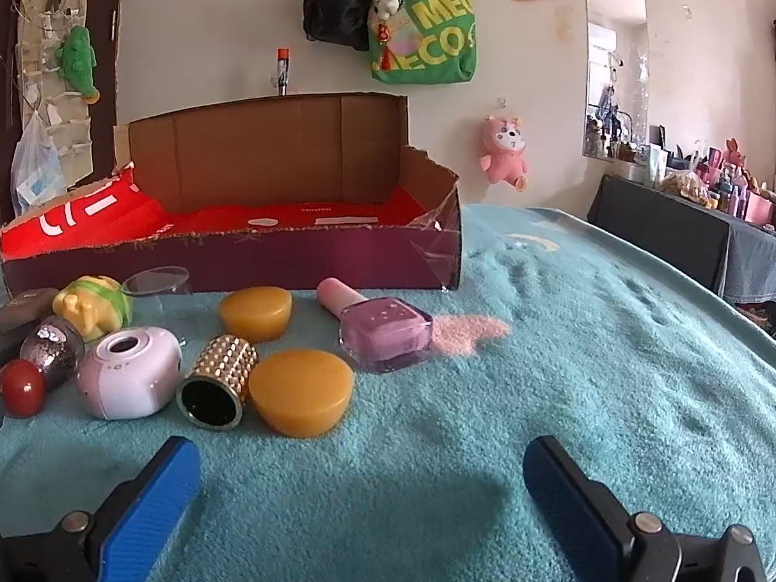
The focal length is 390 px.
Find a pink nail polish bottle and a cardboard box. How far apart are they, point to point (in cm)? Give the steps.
Pink nail polish bottle: at (386, 334), depth ≈ 16.7 cm
Cardboard box: at (290, 193), depth ≈ 45.6 cm
Difference across the image ≈ 19.3 cm
Depth difference = 45.6 - 16.7 = 28.9 cm
Straight-line distance = √(difference across the image² + depth difference²) = √(19.3² + 28.9²) = 34.8 cm
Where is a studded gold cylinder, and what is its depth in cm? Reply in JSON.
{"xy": [212, 395], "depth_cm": 13.3}
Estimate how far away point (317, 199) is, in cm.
46.1
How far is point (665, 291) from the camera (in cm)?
25.9
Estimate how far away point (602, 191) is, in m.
1.179
